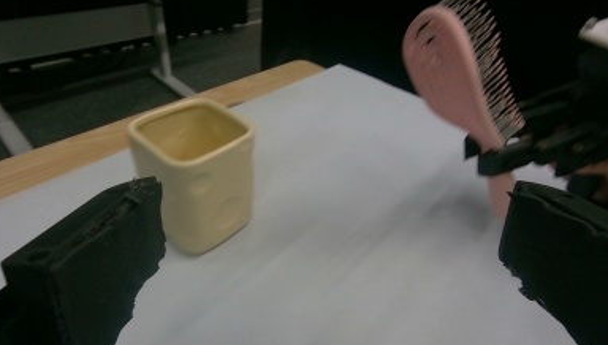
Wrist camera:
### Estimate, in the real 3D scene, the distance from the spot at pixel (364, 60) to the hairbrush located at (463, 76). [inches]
47.8

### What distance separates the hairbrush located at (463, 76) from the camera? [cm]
22.2

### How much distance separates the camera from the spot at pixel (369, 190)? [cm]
41.1

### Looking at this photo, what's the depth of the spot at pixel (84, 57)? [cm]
192.4

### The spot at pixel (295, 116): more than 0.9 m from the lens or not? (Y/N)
N.

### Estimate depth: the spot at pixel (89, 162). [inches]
16.5

